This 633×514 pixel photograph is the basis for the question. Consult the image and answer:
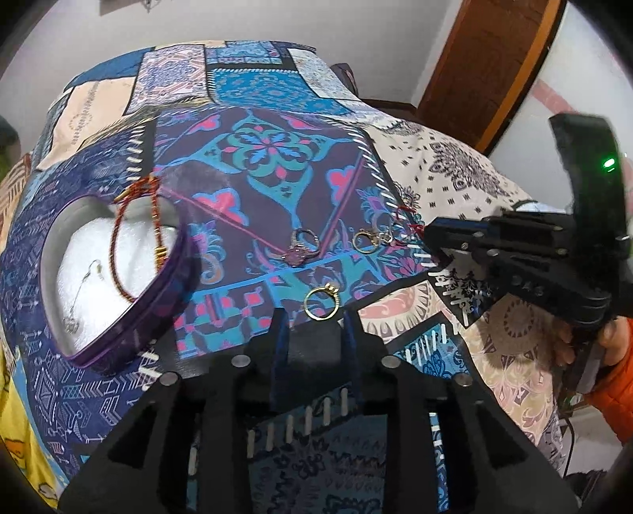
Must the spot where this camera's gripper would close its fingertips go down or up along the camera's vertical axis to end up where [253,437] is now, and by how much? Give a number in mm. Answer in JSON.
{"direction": "down", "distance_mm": 50}

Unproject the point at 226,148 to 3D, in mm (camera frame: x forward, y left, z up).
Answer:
(164, 69, 81)

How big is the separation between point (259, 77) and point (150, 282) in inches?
21.02

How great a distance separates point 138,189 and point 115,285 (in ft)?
0.172

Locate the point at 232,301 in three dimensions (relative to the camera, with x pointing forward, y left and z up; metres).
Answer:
(0.126, 0.047, -0.025)

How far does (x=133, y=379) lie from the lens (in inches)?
3.26

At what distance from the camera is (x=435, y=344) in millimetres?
141

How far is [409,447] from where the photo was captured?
1.65 inches

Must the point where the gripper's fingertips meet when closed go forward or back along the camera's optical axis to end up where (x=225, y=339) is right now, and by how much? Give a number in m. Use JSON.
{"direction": "back", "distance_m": 0.019}

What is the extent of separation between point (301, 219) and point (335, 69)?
1510mm

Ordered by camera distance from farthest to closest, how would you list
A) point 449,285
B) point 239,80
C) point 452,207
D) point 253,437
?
point 239,80
point 452,207
point 449,285
point 253,437

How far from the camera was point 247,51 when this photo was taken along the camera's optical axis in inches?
17.19

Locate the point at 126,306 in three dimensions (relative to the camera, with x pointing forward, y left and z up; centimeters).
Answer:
(8.5, 8.9, -2.4)

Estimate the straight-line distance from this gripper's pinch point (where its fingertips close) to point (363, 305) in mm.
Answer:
31

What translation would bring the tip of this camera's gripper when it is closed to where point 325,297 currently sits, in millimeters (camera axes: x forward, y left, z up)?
(12, -4, 10)

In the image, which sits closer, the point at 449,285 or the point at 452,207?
the point at 449,285

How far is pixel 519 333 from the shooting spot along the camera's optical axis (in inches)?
5.19

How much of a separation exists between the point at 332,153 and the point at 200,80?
423mm

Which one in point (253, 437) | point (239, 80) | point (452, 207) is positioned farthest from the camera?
point (239, 80)

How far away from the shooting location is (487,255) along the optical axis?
0.378 ft

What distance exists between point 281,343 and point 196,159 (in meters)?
0.143

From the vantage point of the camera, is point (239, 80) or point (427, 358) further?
point (239, 80)

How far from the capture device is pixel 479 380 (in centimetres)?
12.7

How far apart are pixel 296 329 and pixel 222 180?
11.0 cm

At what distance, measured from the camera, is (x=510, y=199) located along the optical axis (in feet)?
0.637

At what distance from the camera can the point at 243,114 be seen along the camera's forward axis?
200 millimetres

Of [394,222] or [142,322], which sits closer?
[142,322]
